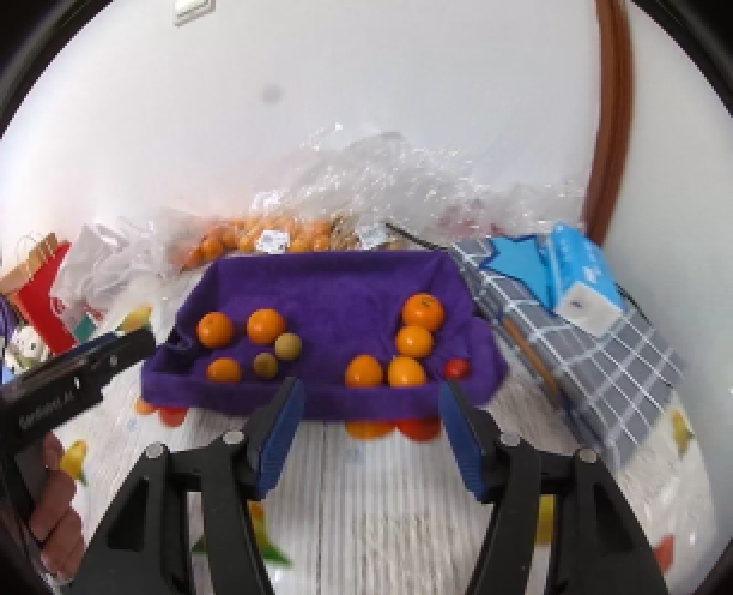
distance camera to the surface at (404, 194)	17in.
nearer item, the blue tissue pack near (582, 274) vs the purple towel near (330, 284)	The blue tissue pack.
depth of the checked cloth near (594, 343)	10in.
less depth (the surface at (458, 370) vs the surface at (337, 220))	The surface at (458, 370).
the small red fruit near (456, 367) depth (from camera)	9in.
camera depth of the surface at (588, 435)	7in.
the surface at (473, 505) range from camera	7in.
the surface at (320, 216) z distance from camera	17in.
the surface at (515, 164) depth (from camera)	17in.
